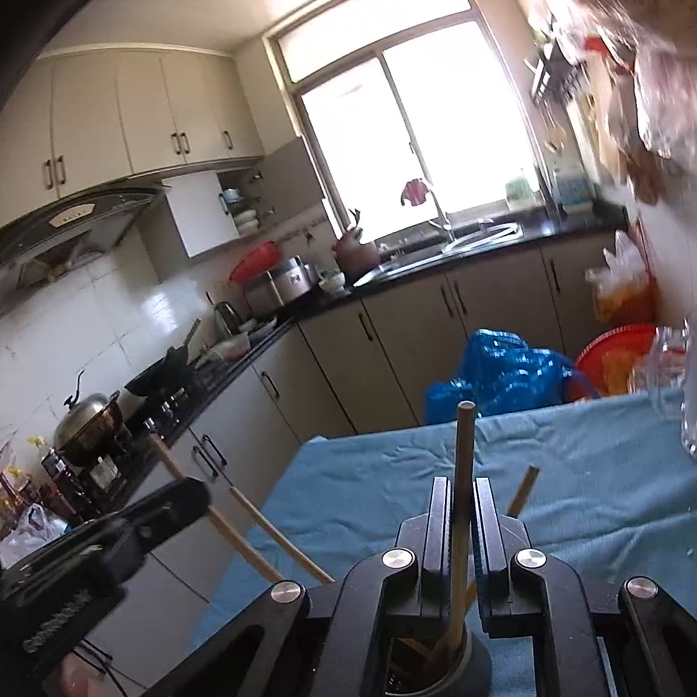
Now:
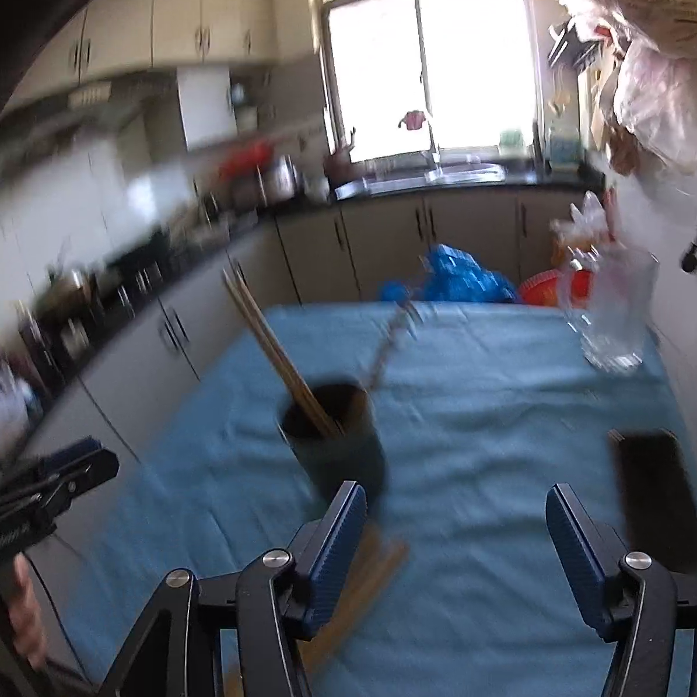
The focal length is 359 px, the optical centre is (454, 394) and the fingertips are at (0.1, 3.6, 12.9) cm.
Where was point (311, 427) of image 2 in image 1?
[411, 652]
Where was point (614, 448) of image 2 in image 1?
out of view
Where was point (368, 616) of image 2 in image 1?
out of view
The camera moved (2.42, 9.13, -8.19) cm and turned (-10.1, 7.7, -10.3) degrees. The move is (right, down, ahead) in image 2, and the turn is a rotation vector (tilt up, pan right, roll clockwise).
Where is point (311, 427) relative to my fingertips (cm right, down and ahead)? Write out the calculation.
Match in image 1: (411, 652)
Lens distortion: too large to triangulate
Depth by eye ~ 29.7 cm
Right of the camera ~ -12.6 cm
Down from the camera ~ 2.8 cm
From the fingertips = (right, down, depth) - fingertips = (-12.6, 2.8, 29.7) - (0.1, 3.6, 12.9) = (-12.7, -0.8, 16.8) cm
Between the fingers? no
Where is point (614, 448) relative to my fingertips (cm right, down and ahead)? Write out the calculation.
Match in image 1: out of view, so can't triangulate
Depth by eye ~ 33.7 cm
Right of the camera ~ 16.3 cm
Down from the camera ~ 5.5 cm
From the fingertips = (right, down, depth) - fingertips = (16.3, 5.5, 33.7) - (0.1, 3.6, 12.9) = (16.2, 1.9, 20.8) cm
Between the fingers? no
